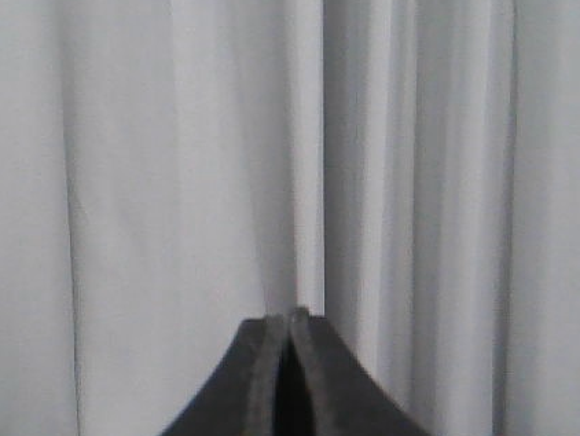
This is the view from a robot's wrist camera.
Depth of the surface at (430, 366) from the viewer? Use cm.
70.5 centimetres
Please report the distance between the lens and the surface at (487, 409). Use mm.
699 millimetres
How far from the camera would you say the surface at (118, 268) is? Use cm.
64.9 centimetres
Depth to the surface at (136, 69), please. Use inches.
25.4 inches
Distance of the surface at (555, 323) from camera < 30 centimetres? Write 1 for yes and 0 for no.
0
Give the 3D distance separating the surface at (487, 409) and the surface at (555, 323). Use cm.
11.3 centimetres
